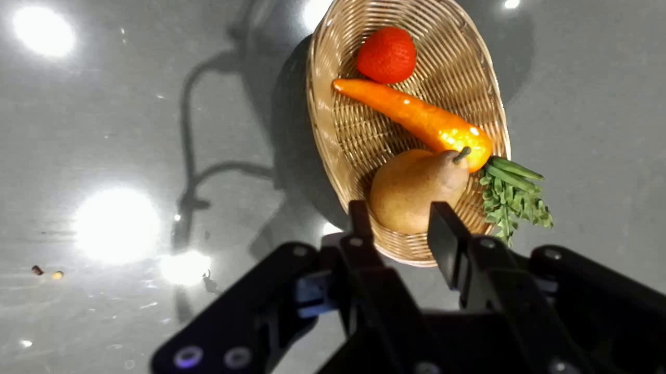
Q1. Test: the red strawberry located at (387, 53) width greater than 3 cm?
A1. yes

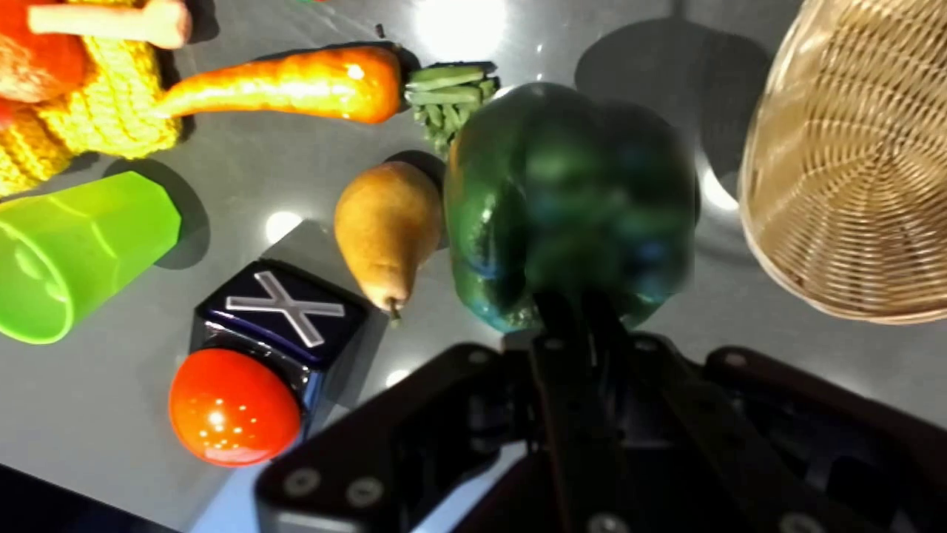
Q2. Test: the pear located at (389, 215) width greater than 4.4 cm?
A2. yes

